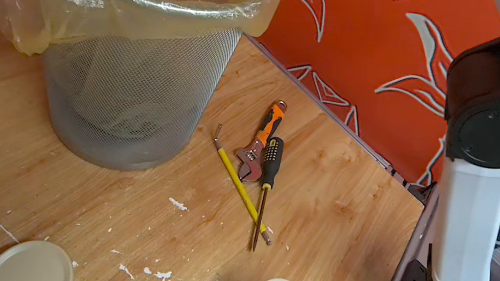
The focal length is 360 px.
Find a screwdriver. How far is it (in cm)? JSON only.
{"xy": [273, 149], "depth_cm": 60.9}
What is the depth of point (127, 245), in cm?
44.3
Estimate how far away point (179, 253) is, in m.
0.46
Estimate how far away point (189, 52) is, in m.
0.38
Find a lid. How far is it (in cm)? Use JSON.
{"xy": [27, 276], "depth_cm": 36.9}
